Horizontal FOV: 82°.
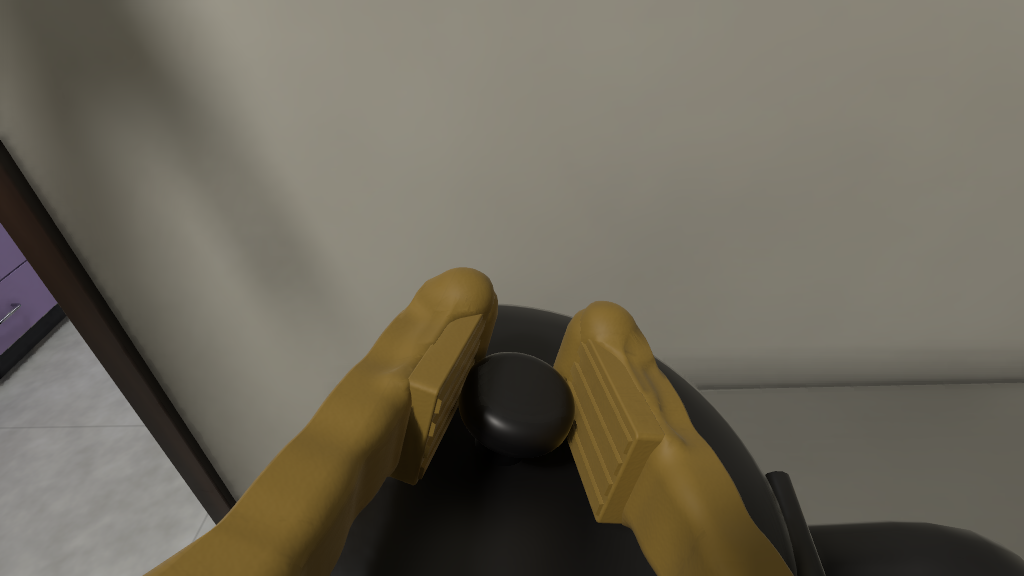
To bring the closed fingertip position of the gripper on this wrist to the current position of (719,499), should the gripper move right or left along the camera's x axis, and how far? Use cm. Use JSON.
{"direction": "right", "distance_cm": 3.0}

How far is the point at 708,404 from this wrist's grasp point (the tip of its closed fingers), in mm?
63

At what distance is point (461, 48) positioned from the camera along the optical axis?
325 millimetres

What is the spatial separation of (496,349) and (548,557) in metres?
0.06

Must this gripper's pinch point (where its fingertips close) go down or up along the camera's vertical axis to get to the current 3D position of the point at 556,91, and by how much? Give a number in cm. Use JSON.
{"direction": "up", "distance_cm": 12.3}

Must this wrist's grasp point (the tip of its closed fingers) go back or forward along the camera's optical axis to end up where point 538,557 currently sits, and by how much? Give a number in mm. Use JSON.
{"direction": "back", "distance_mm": 23}

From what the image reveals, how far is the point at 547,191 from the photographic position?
1.225 ft

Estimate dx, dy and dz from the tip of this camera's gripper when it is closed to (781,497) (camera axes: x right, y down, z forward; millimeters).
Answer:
(64, 40, 11)

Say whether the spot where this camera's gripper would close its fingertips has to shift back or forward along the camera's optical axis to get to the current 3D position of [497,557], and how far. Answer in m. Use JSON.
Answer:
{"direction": "back", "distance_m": 0.025}

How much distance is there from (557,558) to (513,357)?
40mm

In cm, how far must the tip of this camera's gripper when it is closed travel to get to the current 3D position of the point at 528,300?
29.2

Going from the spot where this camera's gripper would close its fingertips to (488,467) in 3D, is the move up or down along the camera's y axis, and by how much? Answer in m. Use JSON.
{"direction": "down", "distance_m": 0.026}

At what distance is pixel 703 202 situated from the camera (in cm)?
37.1

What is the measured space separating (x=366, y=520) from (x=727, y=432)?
0.10m

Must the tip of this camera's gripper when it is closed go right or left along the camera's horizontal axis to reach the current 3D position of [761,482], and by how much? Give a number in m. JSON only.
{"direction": "right", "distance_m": 0.059}

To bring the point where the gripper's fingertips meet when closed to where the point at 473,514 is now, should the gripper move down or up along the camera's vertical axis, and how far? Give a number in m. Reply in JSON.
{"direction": "down", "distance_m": 0.032}

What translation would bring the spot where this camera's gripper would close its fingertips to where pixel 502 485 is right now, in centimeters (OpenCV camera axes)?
(-0.4, 2.9, -1.3)

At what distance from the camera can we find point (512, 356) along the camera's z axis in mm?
125

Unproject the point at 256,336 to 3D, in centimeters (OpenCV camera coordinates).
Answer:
(-20.1, 3.8, 46.7)

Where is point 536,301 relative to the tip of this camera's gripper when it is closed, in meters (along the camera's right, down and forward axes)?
(0.015, -0.002, 0.292)
